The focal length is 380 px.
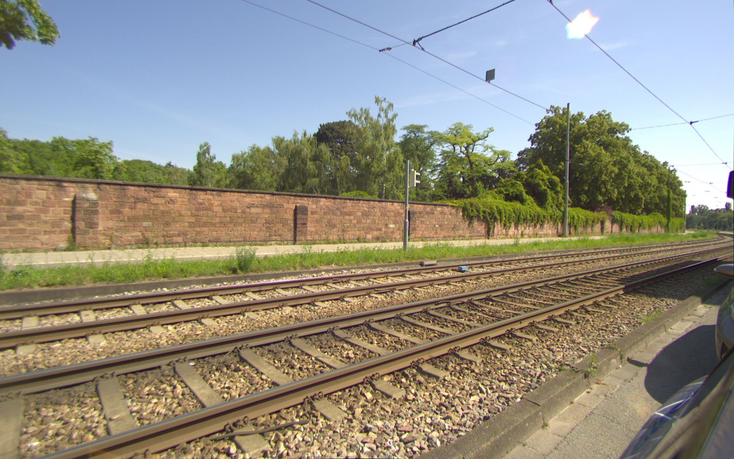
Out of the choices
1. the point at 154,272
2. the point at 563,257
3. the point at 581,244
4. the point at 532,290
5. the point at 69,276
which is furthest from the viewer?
the point at 581,244

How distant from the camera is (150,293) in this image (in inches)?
253

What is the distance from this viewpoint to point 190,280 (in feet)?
24.9

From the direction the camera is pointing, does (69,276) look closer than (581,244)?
Yes

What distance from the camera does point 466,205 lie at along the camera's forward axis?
2352 cm

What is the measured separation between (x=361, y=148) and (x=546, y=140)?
28.1 metres

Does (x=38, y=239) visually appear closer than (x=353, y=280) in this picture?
No

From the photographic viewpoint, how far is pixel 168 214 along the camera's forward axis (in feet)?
41.9

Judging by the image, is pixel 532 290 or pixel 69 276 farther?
pixel 532 290

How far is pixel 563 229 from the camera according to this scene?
34490mm

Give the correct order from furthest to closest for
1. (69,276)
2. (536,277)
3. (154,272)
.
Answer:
1. (536,277)
2. (154,272)
3. (69,276)

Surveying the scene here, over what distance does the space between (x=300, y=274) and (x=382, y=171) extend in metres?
29.6

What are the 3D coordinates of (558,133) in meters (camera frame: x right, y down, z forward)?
(24.88, -11.15, 48.12)

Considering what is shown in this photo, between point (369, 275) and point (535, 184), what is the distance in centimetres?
2664

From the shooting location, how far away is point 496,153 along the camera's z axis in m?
46.5

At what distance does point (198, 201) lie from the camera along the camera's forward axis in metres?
13.4

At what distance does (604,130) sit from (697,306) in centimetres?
4970

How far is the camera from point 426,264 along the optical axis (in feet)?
39.7

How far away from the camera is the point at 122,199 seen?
1190 cm

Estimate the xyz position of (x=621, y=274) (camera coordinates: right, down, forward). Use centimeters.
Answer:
(785, 143, 1150)

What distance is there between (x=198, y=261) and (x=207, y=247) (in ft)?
15.6

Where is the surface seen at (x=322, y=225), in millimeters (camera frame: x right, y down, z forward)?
(-1747, -1, 16769)

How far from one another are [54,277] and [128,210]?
19.8 feet
